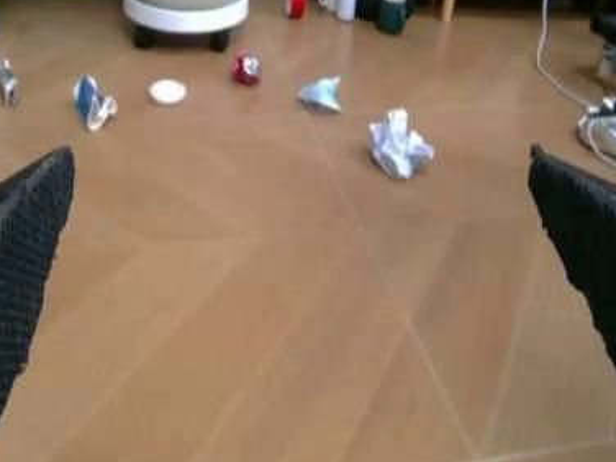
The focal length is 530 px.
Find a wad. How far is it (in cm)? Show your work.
Pixel: (398, 144)
Endpoints: (376, 161), (417, 131)
Span in pixels = sqrt((417 - 376)^2 + (161 - 131)^2) = 51 px
Physical span ≈ 11.4 cm
Distance = focal length * physical span / span in pixels = 530 * 11.4 / 51 = 118.5 cm
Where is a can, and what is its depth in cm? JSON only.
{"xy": [246, 69], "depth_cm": 137.5}
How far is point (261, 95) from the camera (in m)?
1.36
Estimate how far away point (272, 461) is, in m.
0.64
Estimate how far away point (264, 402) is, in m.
0.70
